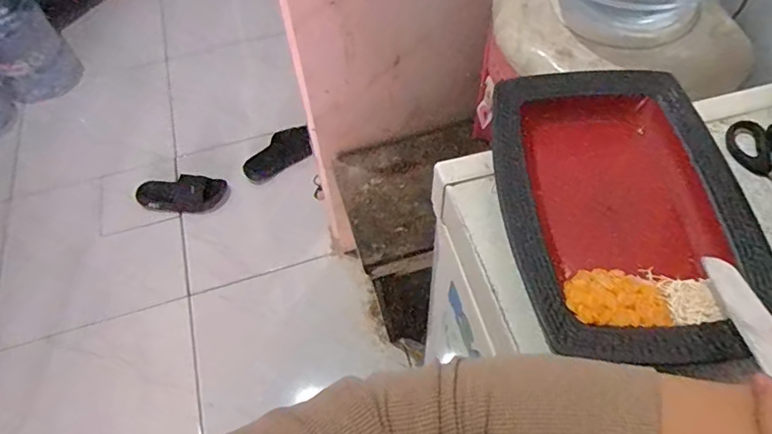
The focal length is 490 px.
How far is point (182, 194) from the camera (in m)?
1.40
